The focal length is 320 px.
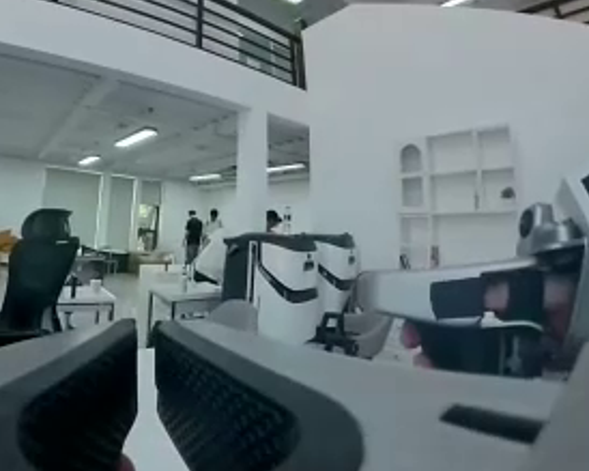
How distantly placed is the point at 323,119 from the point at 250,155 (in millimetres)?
1127

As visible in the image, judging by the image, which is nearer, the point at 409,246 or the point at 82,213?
the point at 409,246

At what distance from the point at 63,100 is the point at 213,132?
2.18m

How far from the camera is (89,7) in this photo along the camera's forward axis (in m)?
1.95

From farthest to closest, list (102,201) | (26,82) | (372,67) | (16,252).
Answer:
(102,201) → (372,67) → (26,82) → (16,252)

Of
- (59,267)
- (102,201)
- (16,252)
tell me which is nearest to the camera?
(16,252)

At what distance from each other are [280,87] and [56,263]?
3.01 meters

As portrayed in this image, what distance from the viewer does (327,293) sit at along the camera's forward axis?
3.06 metres

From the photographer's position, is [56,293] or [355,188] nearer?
[56,293]

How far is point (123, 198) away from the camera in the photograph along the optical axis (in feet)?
16.74

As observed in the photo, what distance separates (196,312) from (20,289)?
182.3 centimetres

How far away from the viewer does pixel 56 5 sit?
5.038 feet

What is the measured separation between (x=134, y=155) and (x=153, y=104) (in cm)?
162.7

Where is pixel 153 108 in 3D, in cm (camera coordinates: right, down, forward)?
(-163.2, -154.9, 350.2)

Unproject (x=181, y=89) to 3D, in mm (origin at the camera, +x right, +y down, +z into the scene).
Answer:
(-909, -1276, 2534)

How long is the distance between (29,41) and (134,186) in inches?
150.40

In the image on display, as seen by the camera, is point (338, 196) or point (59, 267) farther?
point (338, 196)

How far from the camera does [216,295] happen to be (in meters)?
2.96

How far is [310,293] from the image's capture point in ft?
8.90

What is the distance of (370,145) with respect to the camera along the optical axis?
339.8 centimetres

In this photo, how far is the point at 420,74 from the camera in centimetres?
302.1

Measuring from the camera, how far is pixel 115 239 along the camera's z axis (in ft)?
16.57

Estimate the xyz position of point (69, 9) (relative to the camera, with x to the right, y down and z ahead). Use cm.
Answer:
(-153.1, -169.4, 161.9)
